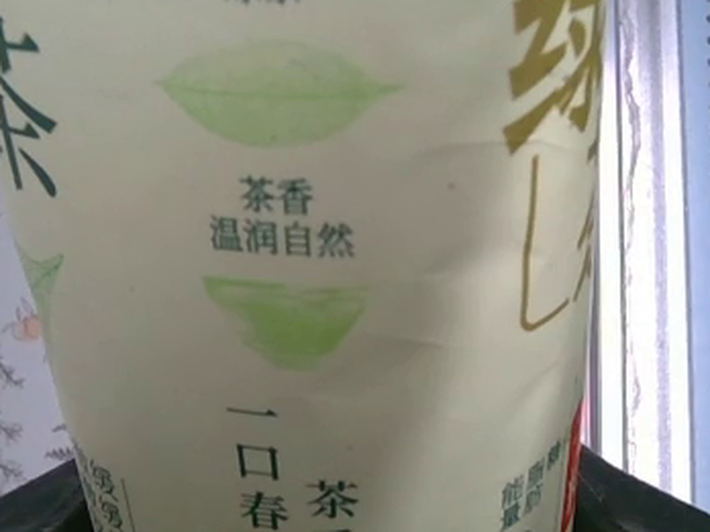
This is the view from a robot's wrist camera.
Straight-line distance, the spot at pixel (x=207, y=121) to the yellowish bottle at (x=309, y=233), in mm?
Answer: 11 mm
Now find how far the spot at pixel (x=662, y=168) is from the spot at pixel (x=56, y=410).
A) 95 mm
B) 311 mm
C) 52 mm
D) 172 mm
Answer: B
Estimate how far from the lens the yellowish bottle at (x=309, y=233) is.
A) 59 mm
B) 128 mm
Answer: A
